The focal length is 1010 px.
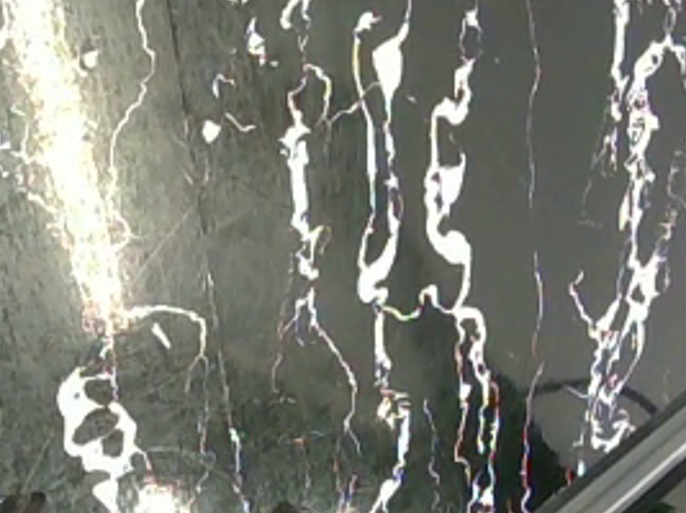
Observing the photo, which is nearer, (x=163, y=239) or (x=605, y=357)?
(x=163, y=239)

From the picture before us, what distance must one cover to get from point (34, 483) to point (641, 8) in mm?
332

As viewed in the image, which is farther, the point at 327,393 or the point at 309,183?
the point at 327,393

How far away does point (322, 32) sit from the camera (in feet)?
1.098

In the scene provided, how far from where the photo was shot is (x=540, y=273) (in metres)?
0.469

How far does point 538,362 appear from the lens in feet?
1.604

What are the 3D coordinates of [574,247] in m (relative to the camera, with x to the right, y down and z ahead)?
(0.103, -0.002, 0.484)

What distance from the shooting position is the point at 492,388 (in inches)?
18.27

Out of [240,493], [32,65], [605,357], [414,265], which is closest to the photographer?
[32,65]

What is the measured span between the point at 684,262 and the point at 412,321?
0.734ft

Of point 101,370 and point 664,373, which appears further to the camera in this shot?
point 664,373

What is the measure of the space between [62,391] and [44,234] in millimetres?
49

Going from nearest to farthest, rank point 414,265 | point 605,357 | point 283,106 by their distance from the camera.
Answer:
point 283,106
point 414,265
point 605,357

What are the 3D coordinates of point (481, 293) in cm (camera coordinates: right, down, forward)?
(5.7, 1.7, 43.9)

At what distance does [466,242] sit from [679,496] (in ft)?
0.972

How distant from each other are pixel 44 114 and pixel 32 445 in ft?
0.319

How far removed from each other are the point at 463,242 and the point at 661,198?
15.6 centimetres

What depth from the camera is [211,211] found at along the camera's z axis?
0.318 metres

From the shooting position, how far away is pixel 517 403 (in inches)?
19.07

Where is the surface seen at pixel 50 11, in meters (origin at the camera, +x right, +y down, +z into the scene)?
(-0.076, -0.064, 0.261)

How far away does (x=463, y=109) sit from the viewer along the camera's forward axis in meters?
0.399

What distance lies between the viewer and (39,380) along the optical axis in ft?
0.930

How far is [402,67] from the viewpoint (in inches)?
14.46
